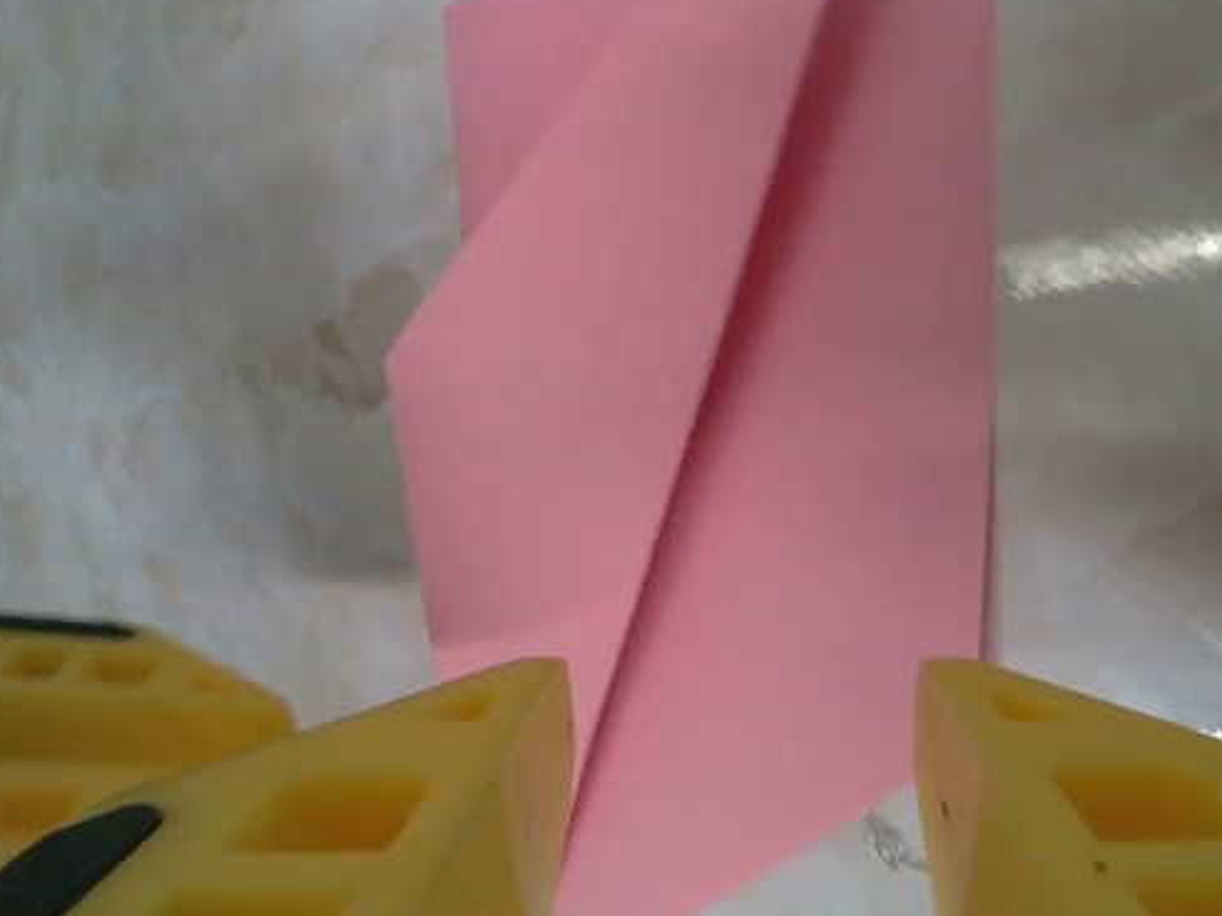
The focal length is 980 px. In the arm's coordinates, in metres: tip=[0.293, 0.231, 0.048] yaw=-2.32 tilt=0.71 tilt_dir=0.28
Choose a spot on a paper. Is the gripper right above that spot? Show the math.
Paper: at (698, 429)
Where the gripper would land: (938, 574)
Error right in the picture ≈ -0.040 m
Error up in the picture ≈ 0.015 m
Picture right, in the arm's axes = (cos(yaw), sin(yaw)) = (cos(-2.32), sin(-2.32)) = (-0.681, -0.732)
Picture up, in the arm's axes = (-sin(yaw), cos(yaw)) = (0.732, -0.681)
Move = error right * picture right + error up * picture up = -0.040 * (-0.681, -0.732) + 0.015 * (0.732, -0.681) = (0.038, 0.019) m
New position = tip + move = (0.293, 0.231) + (0.038, 0.019) = (0.331, 0.250) m
Distance to move = sqrt(0.038^2 + 0.019^2) = 0.042 m
Lined up (within 0.02 m)? 0.042 >= 0.02, so no
